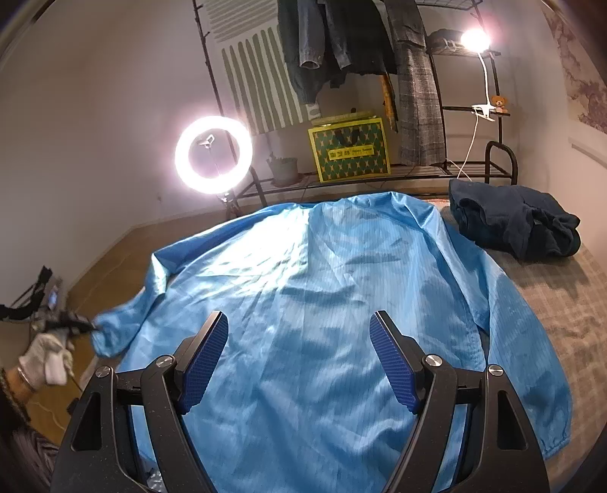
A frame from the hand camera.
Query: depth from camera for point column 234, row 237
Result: About 61.5 cm.
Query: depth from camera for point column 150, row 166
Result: About 184.1 cm.
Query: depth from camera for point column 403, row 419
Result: About 15.7 cm.
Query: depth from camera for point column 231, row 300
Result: About 39.9 cm.
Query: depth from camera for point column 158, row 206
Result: About 209.5 cm.
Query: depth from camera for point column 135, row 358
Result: About 31.3 cm.
